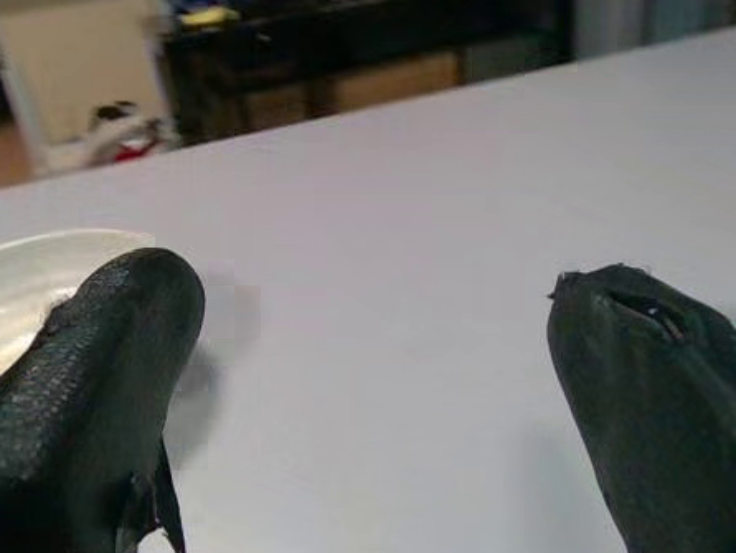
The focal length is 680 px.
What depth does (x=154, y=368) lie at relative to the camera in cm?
8.2

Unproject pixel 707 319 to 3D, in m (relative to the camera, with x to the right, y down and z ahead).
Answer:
(0.038, 0.005, 0.078)

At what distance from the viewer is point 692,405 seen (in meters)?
0.071

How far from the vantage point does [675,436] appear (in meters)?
0.074

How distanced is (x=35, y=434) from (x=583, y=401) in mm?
70

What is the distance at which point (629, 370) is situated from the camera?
83mm

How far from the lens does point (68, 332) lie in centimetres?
7.1

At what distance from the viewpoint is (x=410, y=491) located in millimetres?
270

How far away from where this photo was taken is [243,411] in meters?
0.322

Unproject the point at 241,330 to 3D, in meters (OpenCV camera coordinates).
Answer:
(-0.072, 0.031, 0.381)

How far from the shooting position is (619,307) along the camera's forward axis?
0.281 ft

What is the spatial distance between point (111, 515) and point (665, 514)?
2.34 inches

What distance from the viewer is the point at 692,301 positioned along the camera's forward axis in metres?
0.082

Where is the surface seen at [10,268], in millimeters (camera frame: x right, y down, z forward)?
(-223, -5, 405)
